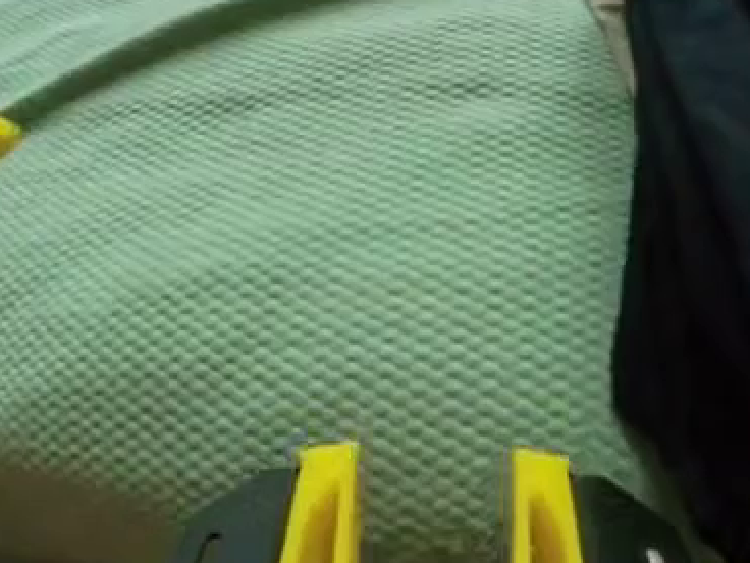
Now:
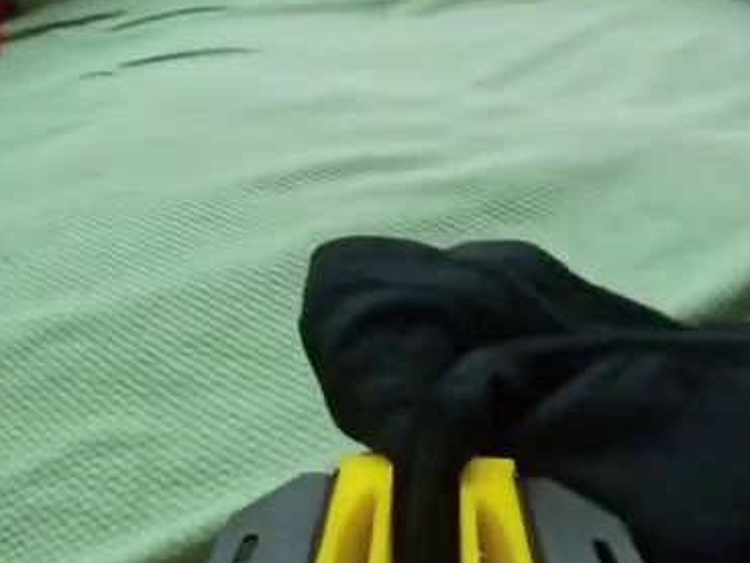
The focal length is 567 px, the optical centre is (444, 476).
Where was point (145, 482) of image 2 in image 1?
[89, 45]
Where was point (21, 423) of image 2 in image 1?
[21, 35]
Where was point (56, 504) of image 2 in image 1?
[27, 69]
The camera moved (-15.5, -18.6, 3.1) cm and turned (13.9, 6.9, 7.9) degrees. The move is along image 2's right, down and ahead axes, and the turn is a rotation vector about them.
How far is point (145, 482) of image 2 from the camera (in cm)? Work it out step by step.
In image 1: (89, 45)
Lens distortion: too large to triangulate
Depth by eye ~ 27.0 cm
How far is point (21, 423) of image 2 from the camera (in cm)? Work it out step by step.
In image 1: (21, 35)
Lens distortion: too large to triangulate
Depth by eye ~ 28.0 cm
